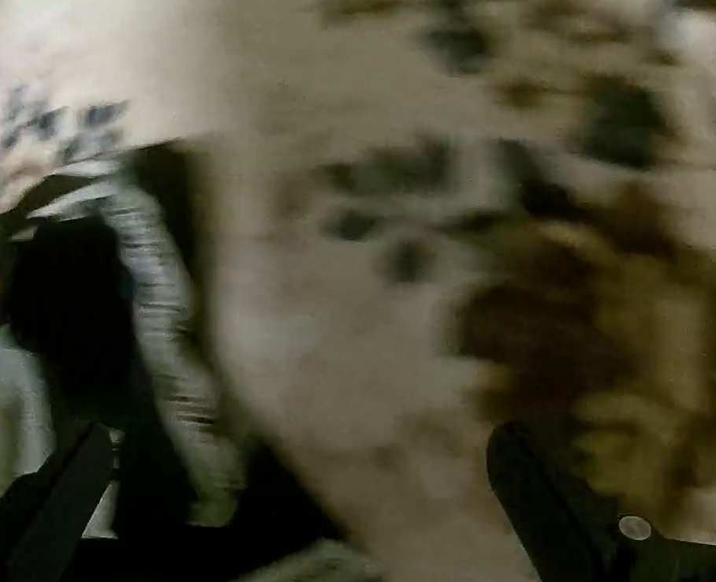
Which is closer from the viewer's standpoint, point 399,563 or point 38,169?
point 399,563

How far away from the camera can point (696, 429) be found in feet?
0.509

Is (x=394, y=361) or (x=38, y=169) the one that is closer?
(x=394, y=361)

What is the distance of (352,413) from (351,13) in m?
0.186

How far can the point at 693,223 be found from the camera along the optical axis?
16.2 cm

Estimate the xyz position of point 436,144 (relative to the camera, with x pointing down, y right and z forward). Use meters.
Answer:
(-0.061, 0.034, 0.197)

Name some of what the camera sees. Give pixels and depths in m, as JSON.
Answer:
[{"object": "pale floral bedspread", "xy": [381, 242], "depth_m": 0.203}]

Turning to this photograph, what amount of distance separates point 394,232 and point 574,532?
5.83 inches

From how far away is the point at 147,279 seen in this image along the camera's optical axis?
0.211 meters

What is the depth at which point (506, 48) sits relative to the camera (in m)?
0.188

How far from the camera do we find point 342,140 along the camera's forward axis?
0.687ft

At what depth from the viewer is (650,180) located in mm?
168

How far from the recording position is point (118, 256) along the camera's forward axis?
0.214 metres

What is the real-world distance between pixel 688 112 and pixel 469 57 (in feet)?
0.331

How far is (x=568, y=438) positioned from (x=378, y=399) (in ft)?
0.265

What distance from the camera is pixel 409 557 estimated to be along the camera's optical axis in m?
0.192

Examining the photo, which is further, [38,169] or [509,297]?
[38,169]

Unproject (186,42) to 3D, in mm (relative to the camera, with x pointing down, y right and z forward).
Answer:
(-140, -93, 237)
